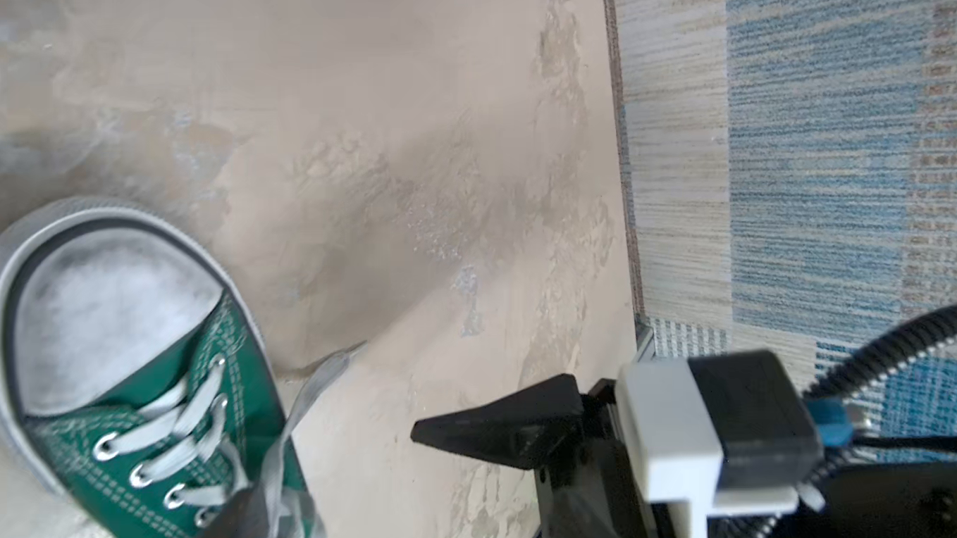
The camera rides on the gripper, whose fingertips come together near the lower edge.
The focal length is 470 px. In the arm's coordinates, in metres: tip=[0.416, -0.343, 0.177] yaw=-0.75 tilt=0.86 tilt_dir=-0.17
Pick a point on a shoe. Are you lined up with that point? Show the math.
Shoe: at (118, 353)
Where the gripper would land if lowered vertically: (178, 377)
Error right in the picture ≈ -0.021 m
Error up in the picture ≈ 0.013 m
Picture right, in the arm's axes = (cos(yaw), sin(yaw)) = (cos(-0.75), sin(-0.75)) = (0.732, -0.682)
Picture up, in the arm's axes = (-sin(yaw), cos(yaw)) = (0.682, 0.732)
Move = error right · picture right + error up · picture up = -0.021 · (0.732, -0.682) + 0.013 · (0.682, 0.732) = (-0.007, 0.024) m
New position = tip + move = (0.416, -0.343) + (-0.007, 0.024) = (0.409, -0.319) m
Length of the move = √((-0.007)² + 0.024²) = 0.025 m
Lined up (within 0.02 m)? 0.025 ≥ 0.02, so no
